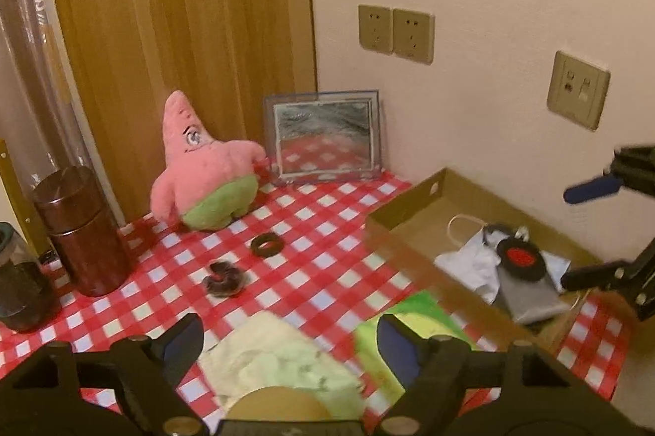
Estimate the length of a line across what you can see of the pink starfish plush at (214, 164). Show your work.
True span ≈ 15.8 cm
Edges: (165, 156), (253, 171)
Span in pixels = √((253 - 165)² + (171 - 156)²) = 89 px
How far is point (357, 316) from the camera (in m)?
0.49
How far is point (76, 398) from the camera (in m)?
0.06
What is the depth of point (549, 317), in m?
0.40
